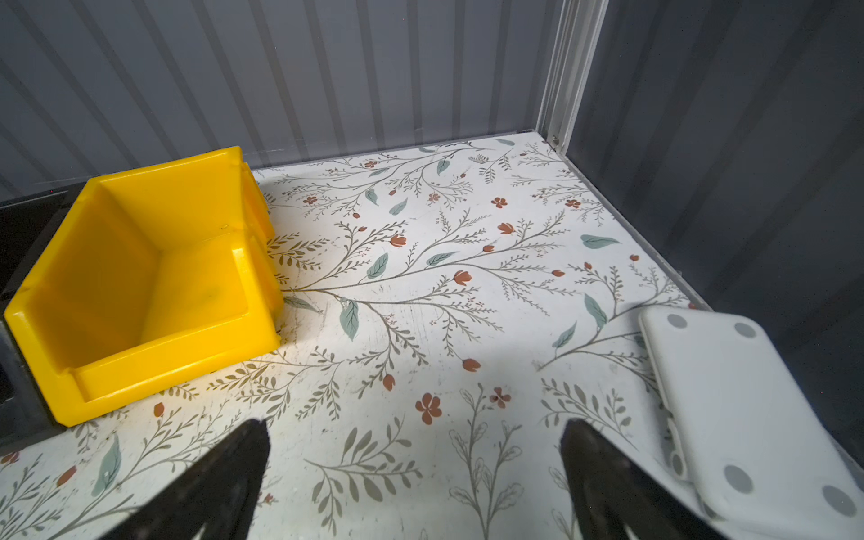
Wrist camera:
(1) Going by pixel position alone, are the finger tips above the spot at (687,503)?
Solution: yes
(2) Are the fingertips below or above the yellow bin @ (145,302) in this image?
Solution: below
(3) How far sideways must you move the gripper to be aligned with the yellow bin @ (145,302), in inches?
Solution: left by 9.0 in
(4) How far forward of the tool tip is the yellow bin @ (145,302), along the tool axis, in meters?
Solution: 0.146 m
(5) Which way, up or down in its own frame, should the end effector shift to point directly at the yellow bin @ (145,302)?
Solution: down
